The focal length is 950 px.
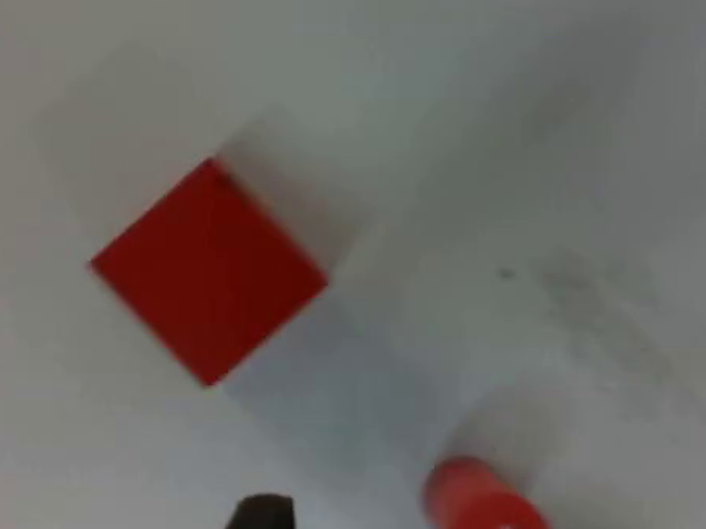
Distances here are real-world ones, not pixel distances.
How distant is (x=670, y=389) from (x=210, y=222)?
0.160 metres

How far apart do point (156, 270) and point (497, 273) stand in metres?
0.113

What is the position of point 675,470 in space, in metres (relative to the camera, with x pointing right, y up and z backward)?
(0.104, -0.067, -0.308)

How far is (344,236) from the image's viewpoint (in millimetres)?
304

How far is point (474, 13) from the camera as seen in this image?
1.020 ft

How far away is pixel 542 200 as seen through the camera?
30.9 cm

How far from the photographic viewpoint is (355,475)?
30.1cm

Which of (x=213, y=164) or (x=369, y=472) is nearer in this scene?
(x=213, y=164)

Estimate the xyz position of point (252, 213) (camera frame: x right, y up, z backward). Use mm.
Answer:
(-27, 14, -255)

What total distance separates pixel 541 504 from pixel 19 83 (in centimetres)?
21.2

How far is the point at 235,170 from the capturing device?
30.3 cm

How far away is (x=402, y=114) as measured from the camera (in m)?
0.307

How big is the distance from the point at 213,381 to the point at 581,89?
0.154 m

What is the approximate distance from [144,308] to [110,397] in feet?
0.189

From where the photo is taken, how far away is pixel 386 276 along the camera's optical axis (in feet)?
0.999

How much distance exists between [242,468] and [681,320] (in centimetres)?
14.9

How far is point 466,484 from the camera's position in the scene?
0.272m

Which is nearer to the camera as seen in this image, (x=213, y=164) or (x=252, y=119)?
(x=213, y=164)

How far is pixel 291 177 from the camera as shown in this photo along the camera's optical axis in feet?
0.998

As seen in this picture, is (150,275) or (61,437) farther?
(61,437)

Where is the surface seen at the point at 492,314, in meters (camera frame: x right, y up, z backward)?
(0.045, -0.016, -0.306)
